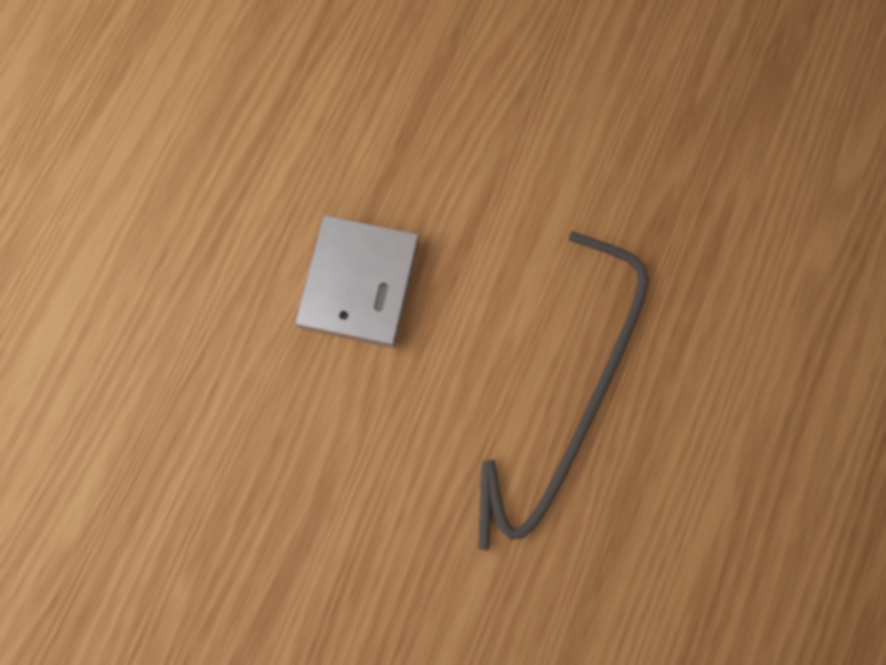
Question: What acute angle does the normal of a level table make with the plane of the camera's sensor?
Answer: About 79 deg.

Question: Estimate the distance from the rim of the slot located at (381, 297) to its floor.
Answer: About 0.2 inches.

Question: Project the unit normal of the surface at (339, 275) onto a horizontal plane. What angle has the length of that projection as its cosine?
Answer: About 90 deg.

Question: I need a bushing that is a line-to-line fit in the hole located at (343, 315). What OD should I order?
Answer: About 0.2 inches.

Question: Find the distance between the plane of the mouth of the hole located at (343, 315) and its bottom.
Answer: About 0.4 inches.

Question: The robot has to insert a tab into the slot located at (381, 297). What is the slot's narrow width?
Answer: About 0.2 inches.

